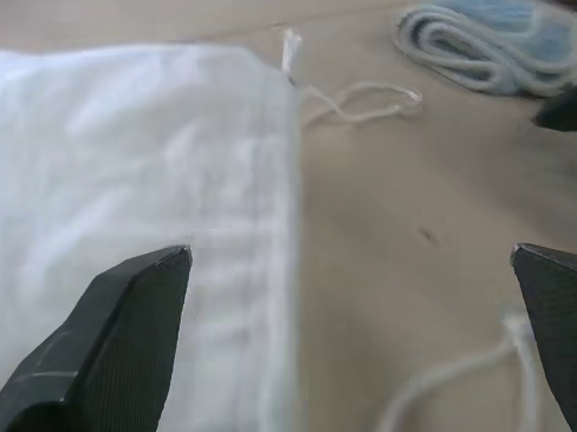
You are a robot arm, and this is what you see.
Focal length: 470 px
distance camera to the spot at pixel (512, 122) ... 315 mm
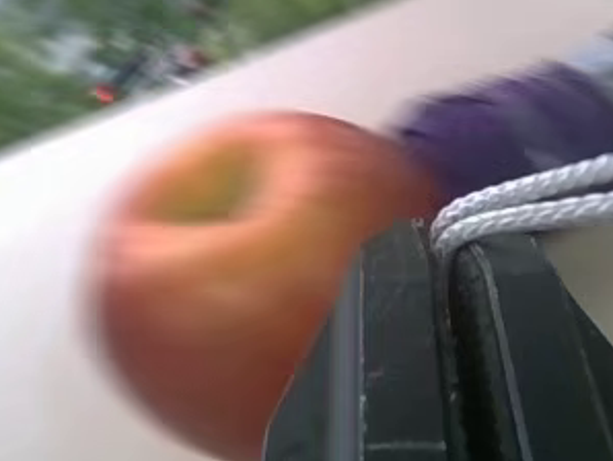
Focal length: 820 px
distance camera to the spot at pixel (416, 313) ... 73 mm
